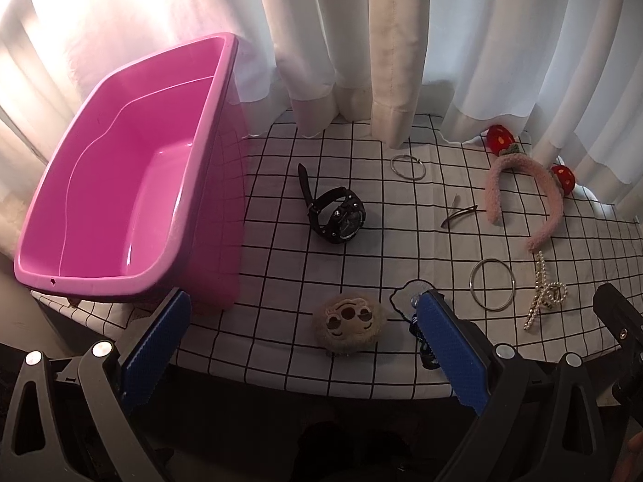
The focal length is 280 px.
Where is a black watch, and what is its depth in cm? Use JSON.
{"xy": [336, 214], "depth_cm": 31.7}
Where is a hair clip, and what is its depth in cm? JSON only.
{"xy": [457, 214], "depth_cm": 35.0}
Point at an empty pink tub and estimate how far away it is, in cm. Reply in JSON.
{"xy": [130, 198], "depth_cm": 40.5}
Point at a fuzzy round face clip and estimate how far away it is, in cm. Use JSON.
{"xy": [350, 320], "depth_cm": 26.6}
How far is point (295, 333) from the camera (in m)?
0.303
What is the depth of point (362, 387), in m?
0.257
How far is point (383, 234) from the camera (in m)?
0.351
